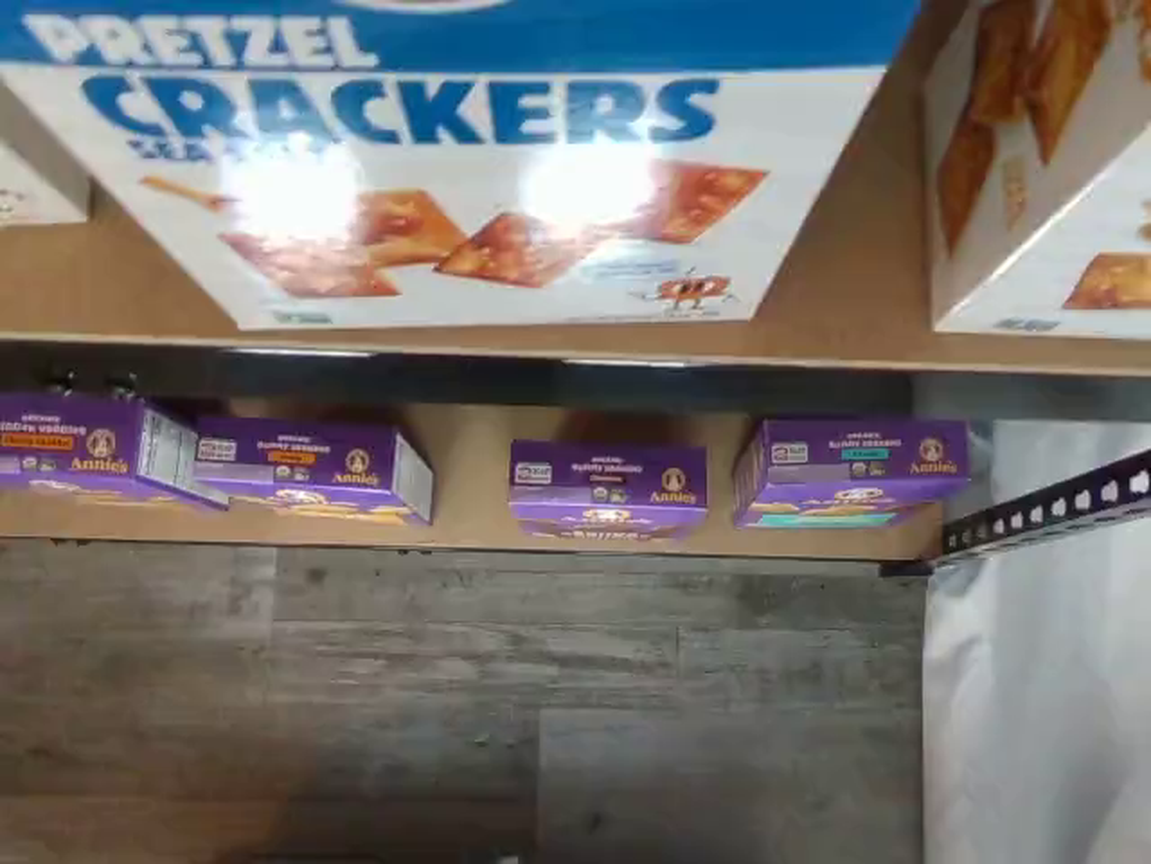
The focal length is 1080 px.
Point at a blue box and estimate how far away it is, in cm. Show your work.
Position in the image: (466, 144)
Opposite edges: (83, 164), (833, 164)
Size in the image = 833 − 83 = 750 px
True size ≈ 14.0 cm
Depth = focal length × true size / size in the image = 1080 × 14.0 / 750 = 20.2 cm
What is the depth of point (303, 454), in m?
0.76
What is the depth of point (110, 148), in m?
0.20
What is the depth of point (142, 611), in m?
1.01
